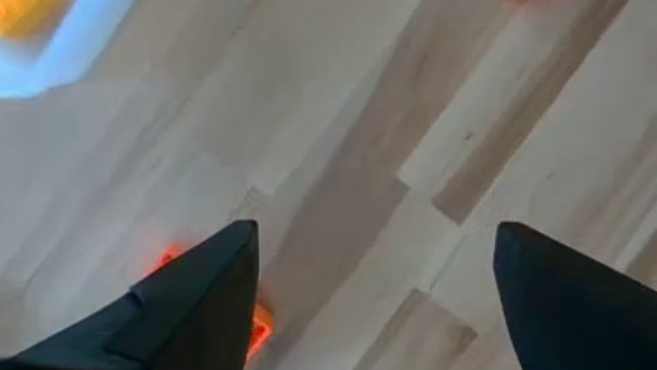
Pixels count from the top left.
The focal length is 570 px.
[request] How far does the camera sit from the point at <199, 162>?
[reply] Its depth is about 29.5cm.
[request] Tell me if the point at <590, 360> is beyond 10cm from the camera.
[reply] no
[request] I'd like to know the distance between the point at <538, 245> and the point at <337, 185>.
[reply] That's roughly 20.7cm.
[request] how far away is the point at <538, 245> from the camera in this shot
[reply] Roughly 9.4cm from the viewpoint.
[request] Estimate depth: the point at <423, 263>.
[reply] 30.5cm or so.
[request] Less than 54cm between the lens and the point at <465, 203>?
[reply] yes
